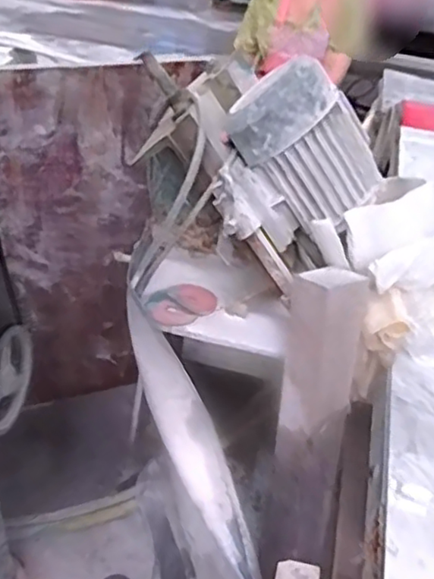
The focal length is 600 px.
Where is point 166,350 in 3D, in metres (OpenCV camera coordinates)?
(-0.088, 0.107, 1.026)

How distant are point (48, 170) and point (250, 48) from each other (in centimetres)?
107.4

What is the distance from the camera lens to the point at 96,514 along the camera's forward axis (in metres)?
1.456

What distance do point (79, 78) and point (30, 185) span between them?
0.749 ft

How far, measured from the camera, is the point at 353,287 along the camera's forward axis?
35.21 inches

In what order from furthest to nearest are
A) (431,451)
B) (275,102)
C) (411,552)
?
(275,102) > (431,451) > (411,552)

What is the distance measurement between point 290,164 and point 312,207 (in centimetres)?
7.4

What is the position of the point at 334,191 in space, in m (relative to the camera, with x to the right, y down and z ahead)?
(0.168, -0.134, 0.946)

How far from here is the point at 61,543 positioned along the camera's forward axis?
138.6 centimetres

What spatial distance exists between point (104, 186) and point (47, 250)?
19.9 centimetres

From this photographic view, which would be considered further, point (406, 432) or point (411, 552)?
point (406, 432)

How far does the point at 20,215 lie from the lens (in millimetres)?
1317

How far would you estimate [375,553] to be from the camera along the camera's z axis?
0.677m

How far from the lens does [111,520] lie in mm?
1442

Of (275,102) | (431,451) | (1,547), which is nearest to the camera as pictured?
(431,451)

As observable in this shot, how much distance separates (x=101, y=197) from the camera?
1.381m

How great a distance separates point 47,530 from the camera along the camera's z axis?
4.607 feet

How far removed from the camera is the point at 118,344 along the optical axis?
1697 millimetres

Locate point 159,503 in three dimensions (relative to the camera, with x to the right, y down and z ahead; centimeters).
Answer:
(-14.5, 54.3, 144.9)

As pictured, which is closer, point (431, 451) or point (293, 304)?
point (431, 451)

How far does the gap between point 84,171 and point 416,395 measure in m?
0.823

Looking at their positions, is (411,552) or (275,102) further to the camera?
(275,102)

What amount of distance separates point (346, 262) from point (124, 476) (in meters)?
0.962
